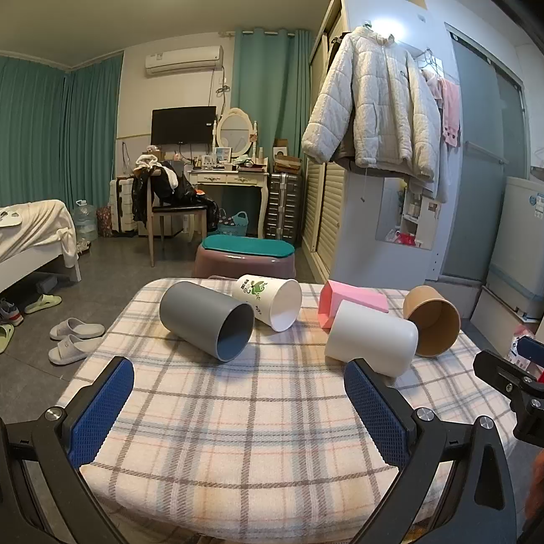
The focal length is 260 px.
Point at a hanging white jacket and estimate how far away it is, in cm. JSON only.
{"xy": [373, 101], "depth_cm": 74.3}
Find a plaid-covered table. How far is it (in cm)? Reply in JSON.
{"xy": [248, 419], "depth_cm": 21.7}
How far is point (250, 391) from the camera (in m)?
0.249
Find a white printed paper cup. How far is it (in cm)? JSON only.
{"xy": [269, 300], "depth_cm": 32.3}
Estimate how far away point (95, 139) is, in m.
2.594
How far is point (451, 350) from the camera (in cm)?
29.2
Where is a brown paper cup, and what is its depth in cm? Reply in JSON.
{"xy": [432, 320], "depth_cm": 32.4}
